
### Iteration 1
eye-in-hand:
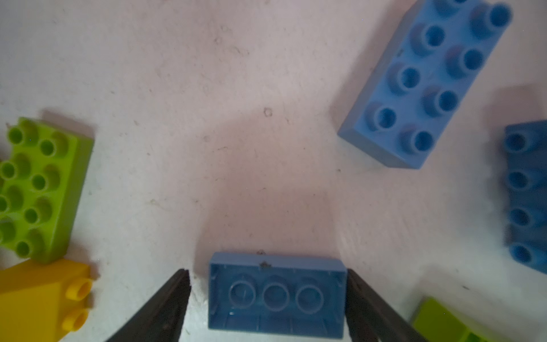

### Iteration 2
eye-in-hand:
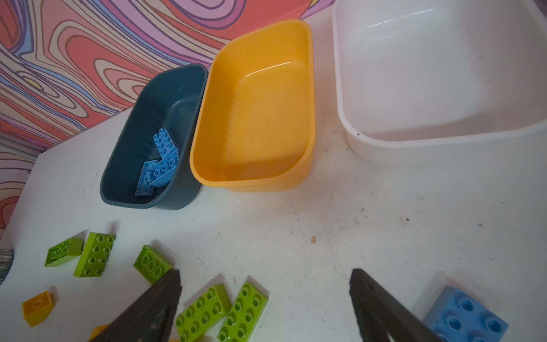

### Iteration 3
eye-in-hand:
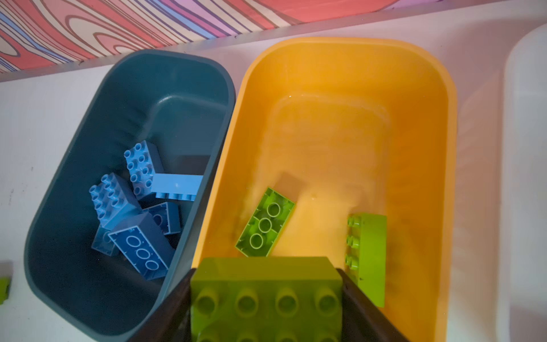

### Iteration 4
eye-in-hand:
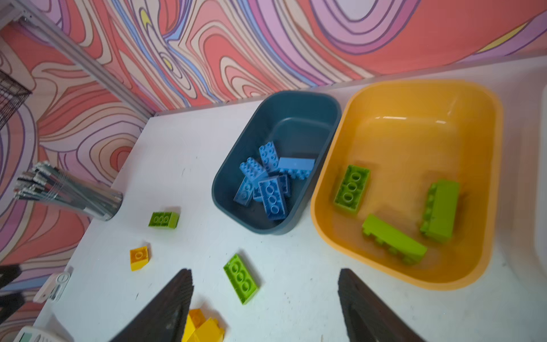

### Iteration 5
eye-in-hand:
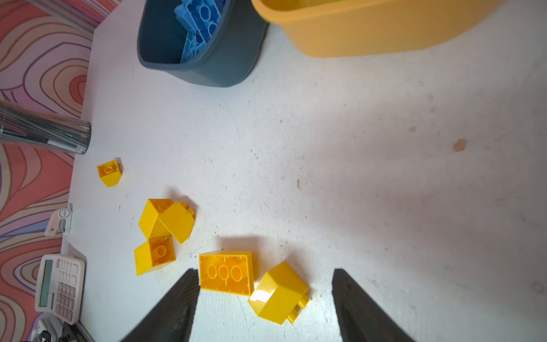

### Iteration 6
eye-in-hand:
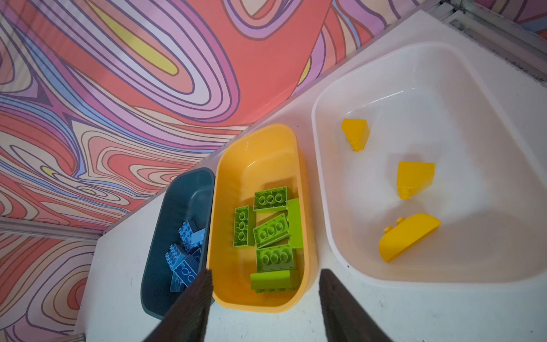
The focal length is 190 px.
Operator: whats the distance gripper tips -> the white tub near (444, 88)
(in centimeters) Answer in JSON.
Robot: {"value_cm": 30.1}
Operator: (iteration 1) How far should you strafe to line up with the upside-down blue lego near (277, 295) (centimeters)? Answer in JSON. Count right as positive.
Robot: {"right_cm": 0.8}
